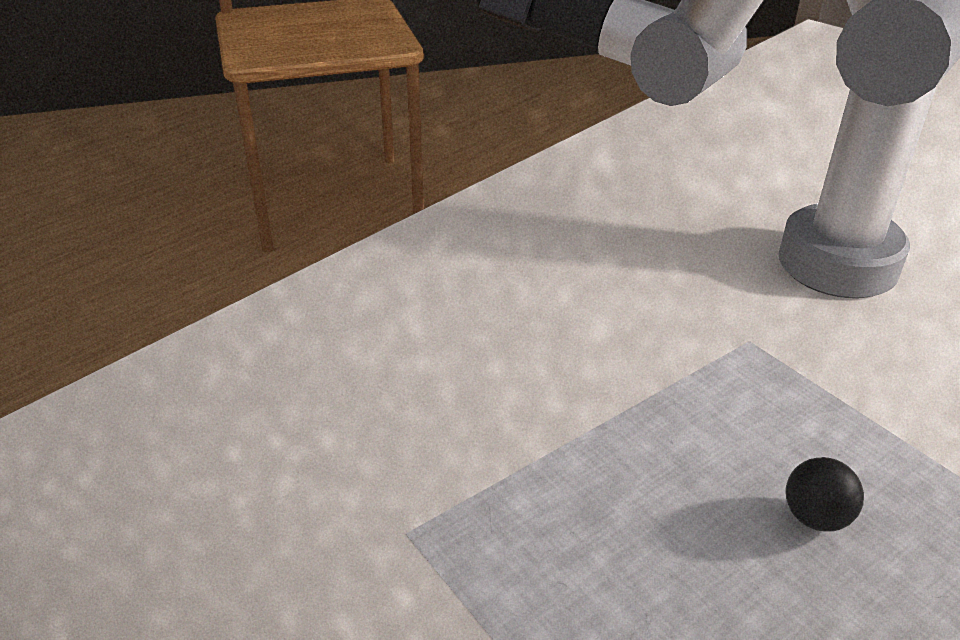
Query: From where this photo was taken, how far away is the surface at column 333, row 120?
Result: 2722 mm
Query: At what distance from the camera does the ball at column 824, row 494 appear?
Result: 457 mm
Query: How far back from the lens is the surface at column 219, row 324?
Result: 624 mm
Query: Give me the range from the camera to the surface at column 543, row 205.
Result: 761 mm
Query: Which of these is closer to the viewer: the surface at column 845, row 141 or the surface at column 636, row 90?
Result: The surface at column 845, row 141
